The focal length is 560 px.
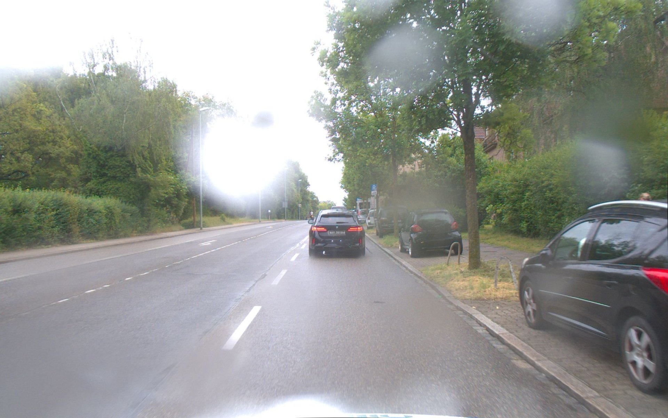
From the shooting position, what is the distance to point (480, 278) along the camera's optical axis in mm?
11166

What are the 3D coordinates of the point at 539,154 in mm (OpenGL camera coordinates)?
(7803, 1879, -21873)

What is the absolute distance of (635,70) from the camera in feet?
75.6

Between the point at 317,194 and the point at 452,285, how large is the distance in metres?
7.77

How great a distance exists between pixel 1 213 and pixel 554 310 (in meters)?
21.3

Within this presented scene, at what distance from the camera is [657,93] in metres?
23.9

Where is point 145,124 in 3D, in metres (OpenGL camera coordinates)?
(-12.65, 5.02, -36.70)

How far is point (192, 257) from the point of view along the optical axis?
60.6ft

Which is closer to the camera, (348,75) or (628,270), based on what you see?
(628,270)

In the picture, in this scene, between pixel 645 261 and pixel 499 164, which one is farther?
pixel 499 164

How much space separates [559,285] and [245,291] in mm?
6250

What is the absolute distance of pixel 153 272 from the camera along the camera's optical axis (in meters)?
14.0

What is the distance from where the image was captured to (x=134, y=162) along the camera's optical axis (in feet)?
126

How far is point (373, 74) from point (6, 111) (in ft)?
128

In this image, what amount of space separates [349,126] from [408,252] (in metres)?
6.67

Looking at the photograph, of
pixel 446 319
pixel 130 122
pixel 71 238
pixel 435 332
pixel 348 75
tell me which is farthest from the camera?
pixel 130 122

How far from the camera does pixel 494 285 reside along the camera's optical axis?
10.1m

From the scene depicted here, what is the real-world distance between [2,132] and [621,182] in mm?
41622

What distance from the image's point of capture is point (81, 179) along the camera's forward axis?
3960 cm

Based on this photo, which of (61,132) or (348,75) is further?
(61,132)

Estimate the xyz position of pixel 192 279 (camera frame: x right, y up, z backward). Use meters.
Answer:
(-3.24, -1.56, -12.44)

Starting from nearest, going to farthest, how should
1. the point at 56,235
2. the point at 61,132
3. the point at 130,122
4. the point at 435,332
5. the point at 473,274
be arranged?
the point at 435,332 → the point at 473,274 → the point at 56,235 → the point at 130,122 → the point at 61,132

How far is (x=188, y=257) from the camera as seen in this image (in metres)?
18.4
